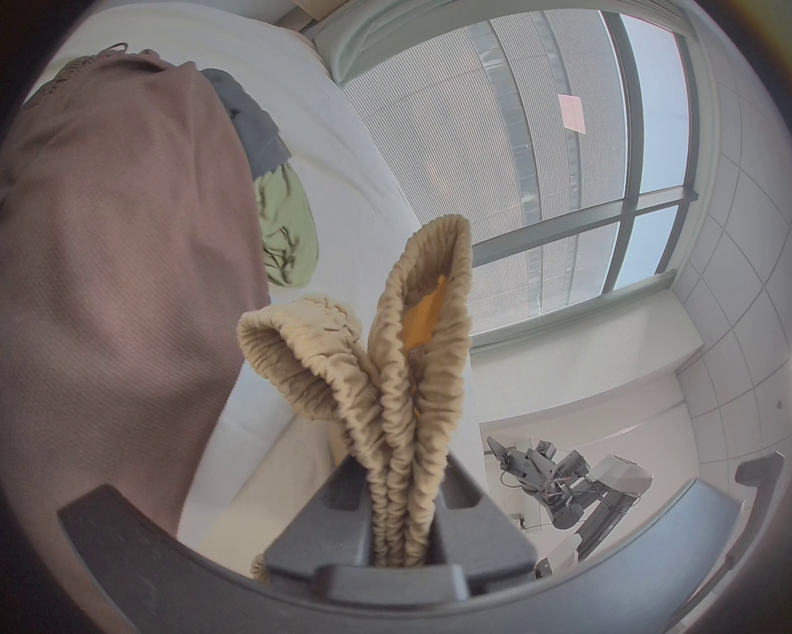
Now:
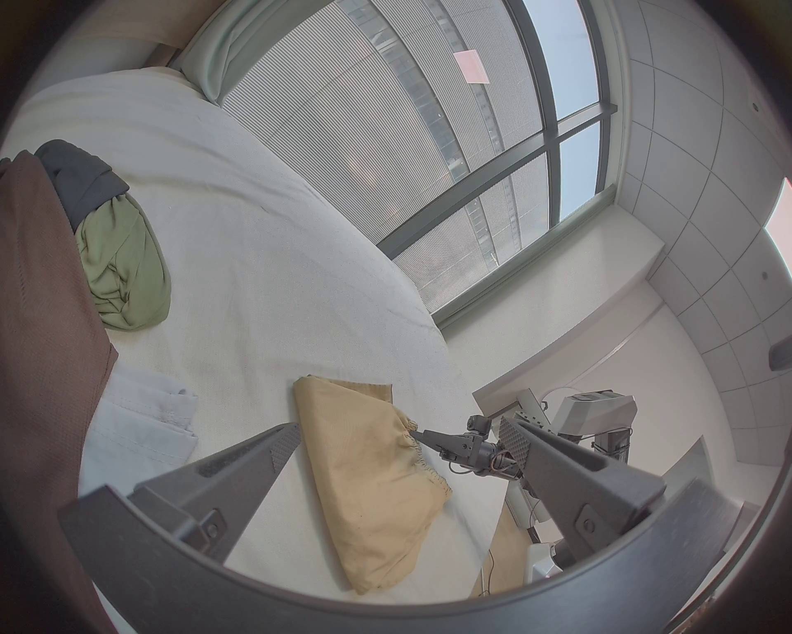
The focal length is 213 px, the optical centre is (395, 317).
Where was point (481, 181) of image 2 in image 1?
[550, 231]
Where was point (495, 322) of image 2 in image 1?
[521, 366]
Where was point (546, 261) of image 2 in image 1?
[588, 324]
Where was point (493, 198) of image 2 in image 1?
[555, 247]
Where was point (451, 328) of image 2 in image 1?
[478, 357]
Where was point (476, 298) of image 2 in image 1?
[511, 337]
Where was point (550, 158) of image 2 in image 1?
[623, 228]
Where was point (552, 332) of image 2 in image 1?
[570, 394]
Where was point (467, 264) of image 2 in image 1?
[514, 303]
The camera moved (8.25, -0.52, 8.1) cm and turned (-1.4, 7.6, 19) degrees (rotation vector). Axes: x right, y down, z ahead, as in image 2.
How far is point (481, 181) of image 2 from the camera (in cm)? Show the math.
In image 1: (550, 231)
Lens distortion: too large to triangulate
Depth by eye ≈ 122.9 cm
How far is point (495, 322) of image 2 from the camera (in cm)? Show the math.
In image 1: (521, 366)
Lens distortion: too large to triangulate
Depth by eye ≈ 197.5 cm
